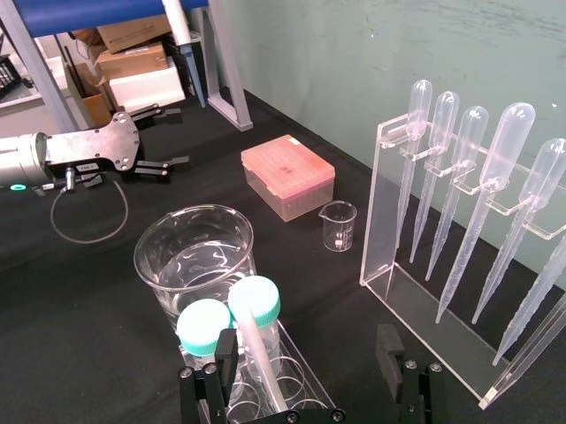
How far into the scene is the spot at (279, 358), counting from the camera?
About 267 millimetres
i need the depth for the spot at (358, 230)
About 440 millimetres
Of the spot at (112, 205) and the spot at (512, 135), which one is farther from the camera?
The spot at (112, 205)
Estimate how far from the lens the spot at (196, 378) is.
About 147 millimetres
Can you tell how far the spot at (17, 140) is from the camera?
About 360 millimetres
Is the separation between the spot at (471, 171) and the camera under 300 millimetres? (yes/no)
Yes
